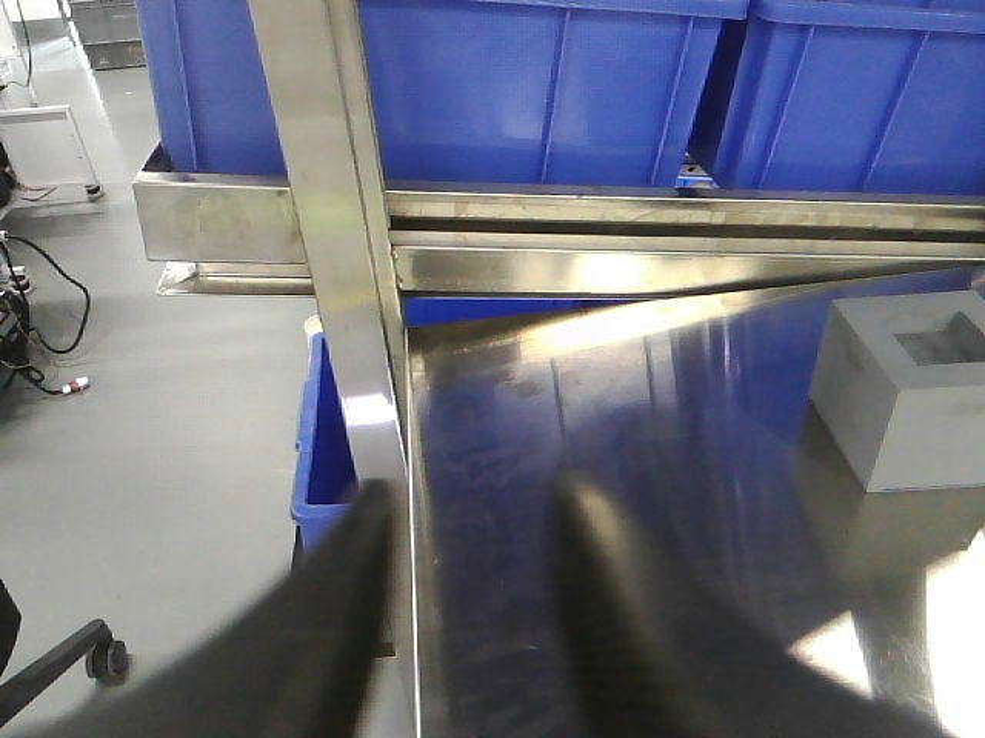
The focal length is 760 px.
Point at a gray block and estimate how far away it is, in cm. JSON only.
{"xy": [898, 391], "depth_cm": 40.8}
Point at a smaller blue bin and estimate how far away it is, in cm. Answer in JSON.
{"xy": [323, 472], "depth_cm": 90.9}
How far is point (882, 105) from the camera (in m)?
0.657
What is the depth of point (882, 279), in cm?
64.8
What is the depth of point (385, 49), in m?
0.584
